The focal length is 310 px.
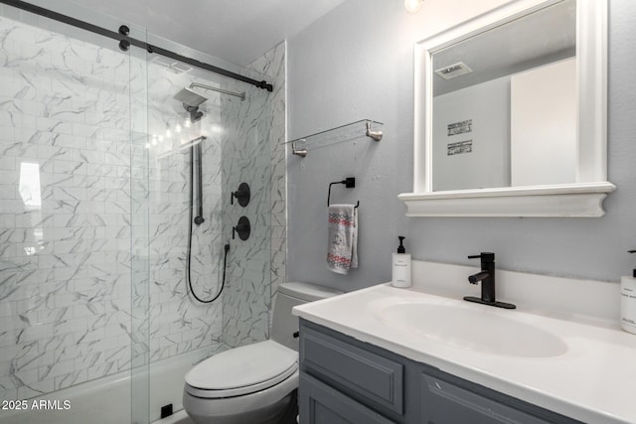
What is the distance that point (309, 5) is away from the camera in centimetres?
168

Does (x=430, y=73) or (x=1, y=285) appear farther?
(x=1, y=285)

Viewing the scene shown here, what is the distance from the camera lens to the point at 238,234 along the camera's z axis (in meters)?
2.21

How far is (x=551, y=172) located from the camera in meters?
0.97

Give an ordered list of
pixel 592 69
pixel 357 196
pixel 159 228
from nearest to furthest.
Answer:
1. pixel 592 69
2. pixel 357 196
3. pixel 159 228

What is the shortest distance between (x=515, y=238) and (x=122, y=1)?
220cm

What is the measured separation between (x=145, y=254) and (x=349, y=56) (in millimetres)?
1573

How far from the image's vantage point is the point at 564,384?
0.54 meters

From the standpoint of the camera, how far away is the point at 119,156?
2.09m

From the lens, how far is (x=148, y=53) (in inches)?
67.2

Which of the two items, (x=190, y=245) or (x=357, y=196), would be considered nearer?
(x=357, y=196)

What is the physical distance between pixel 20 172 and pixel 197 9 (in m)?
1.32

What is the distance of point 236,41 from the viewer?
2053 millimetres

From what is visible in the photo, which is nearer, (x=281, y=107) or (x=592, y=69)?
(x=592, y=69)

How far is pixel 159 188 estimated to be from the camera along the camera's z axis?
1.95m

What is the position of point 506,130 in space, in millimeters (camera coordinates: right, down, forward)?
(657, -284, 1082)

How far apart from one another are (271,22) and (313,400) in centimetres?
194

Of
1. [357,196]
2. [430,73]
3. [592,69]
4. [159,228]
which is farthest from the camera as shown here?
[159,228]

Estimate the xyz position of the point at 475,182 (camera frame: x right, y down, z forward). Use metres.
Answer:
(0.58, -0.11, 1.14)

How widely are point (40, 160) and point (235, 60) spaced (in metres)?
1.39

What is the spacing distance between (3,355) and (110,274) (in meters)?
0.61

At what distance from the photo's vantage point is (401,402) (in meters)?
0.73

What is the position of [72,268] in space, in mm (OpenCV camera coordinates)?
(-1502, 346, 1896)
